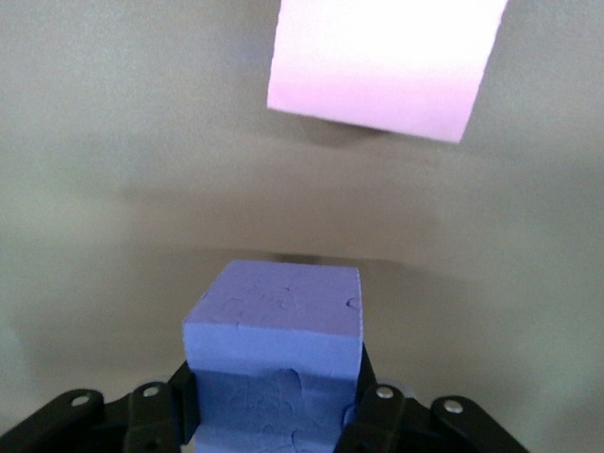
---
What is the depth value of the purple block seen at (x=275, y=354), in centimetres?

Approximately 12.0 centimeters.

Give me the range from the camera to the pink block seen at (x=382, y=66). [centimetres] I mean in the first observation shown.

Approximately 10.6 centimeters.

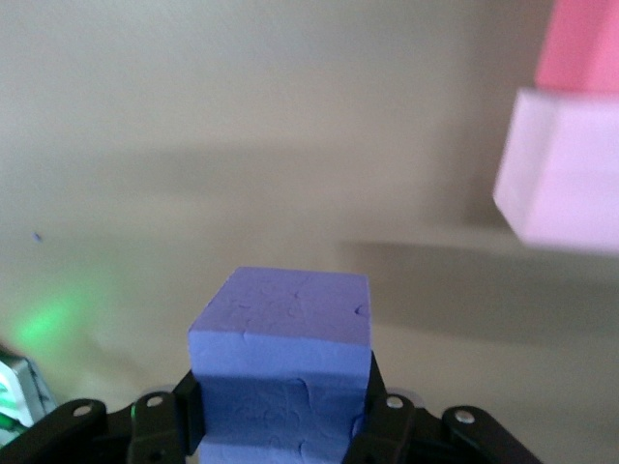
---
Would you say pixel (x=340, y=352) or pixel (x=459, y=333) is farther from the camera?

Pixel (x=459, y=333).

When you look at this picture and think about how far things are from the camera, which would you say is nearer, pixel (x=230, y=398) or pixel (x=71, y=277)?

Pixel (x=230, y=398).

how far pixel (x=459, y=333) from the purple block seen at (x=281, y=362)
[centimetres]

Approximately 18.5 centimeters.

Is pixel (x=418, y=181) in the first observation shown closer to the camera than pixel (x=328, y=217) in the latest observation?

Yes.

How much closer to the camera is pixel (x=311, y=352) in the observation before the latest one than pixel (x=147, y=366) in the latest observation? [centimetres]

23.4 centimeters.

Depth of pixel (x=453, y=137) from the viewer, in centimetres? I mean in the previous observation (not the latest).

Approximately 11.4 centimeters.

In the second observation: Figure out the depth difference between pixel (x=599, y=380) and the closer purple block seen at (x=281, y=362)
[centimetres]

Approximately 13.6 centimeters.

